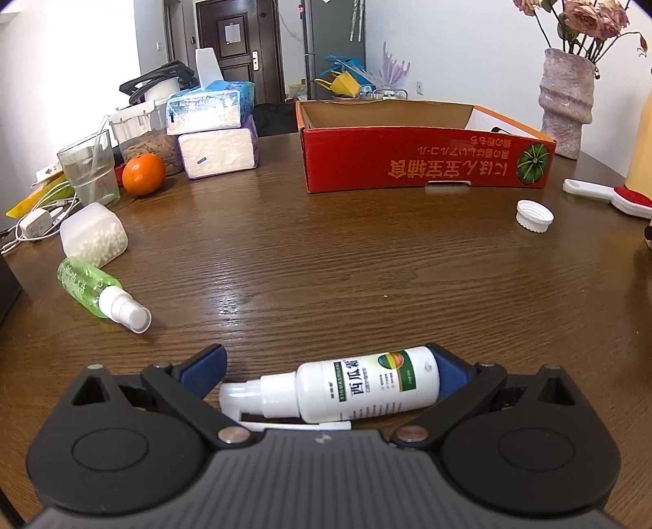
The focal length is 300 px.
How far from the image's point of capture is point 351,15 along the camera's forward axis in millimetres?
2085

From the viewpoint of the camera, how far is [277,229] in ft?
0.857

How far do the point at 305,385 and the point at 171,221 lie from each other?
0.253 meters

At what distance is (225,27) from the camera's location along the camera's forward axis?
10.259 ft

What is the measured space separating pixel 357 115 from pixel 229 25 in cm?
443.5

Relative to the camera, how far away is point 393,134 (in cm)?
27.3

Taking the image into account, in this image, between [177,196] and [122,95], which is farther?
[122,95]

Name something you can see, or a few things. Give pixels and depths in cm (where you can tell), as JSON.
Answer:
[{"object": "red cardboard box", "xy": [424, 163], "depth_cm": 29.7}, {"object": "green spray bottle", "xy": [94, 289], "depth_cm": 17.0}, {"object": "glass", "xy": [90, 167]}, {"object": "bead container", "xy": [94, 236], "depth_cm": 22.2}, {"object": "white spray bottle", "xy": [367, 387], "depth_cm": 11.5}]

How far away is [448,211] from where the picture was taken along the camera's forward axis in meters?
0.275

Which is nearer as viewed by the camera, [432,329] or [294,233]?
[432,329]

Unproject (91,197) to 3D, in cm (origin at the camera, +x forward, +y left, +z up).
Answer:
(32.6, 32.7, 10.4)

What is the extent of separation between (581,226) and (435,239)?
0.206 metres

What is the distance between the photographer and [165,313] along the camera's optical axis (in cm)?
18.8

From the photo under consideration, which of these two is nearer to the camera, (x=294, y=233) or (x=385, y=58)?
(x=294, y=233)

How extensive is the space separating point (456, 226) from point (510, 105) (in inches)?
42.03

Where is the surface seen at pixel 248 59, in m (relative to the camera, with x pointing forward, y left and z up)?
(3.522, 1.105, 3.070)

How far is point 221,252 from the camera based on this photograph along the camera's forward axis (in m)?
0.241

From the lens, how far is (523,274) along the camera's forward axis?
0.200 m
